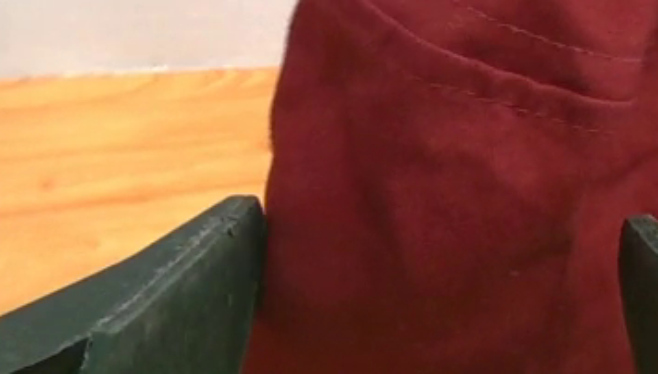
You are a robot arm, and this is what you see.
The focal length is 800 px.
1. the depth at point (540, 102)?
117 millimeters, roughly.
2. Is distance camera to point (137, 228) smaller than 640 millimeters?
Yes
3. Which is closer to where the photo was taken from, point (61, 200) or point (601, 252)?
That would be point (601, 252).
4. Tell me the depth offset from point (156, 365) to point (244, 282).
39 millimeters farther.
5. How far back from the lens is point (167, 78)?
Depth: 600 millimeters.
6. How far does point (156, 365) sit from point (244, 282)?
Roughly 40 millimeters.
